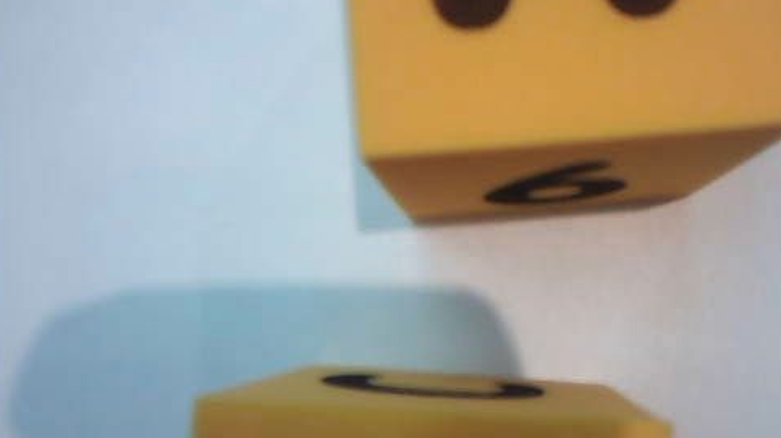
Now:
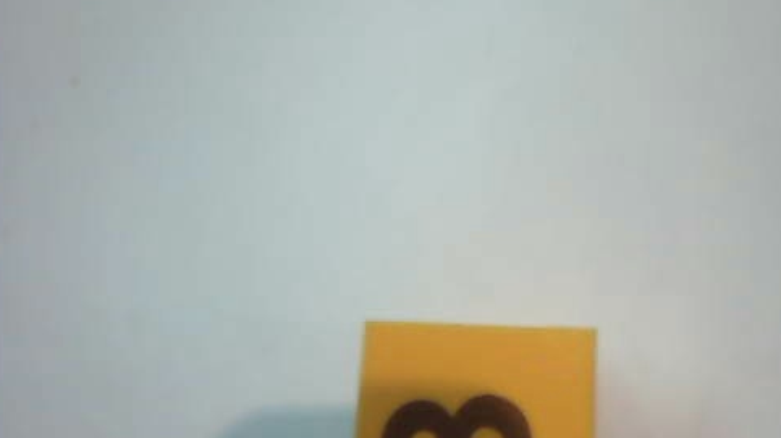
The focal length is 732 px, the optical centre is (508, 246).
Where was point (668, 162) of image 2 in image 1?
out of view
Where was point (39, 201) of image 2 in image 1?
out of view
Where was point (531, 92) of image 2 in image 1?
out of view
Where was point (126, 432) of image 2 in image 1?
out of view
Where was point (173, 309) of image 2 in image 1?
out of view
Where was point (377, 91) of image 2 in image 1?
out of view
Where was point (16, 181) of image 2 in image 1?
out of view
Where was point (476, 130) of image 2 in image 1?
out of view
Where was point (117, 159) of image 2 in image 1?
out of view
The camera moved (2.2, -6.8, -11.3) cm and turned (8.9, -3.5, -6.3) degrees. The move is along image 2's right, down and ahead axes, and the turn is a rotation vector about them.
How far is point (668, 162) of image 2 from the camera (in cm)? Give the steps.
Match in image 1: out of view, so can't triangulate
Depth by eye ≈ 27.0 cm
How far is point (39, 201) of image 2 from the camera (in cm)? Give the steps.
Match in image 1: out of view, so can't triangulate
Depth by eye ≈ 27.1 cm
